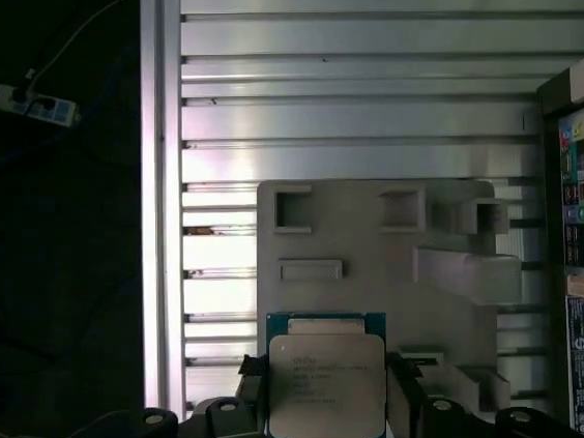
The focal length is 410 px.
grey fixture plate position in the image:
column 377, row 242
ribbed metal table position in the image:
column 355, row 88
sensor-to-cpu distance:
14cm
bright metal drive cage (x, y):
no bright metal drive cage visible
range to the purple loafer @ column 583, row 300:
not in the image
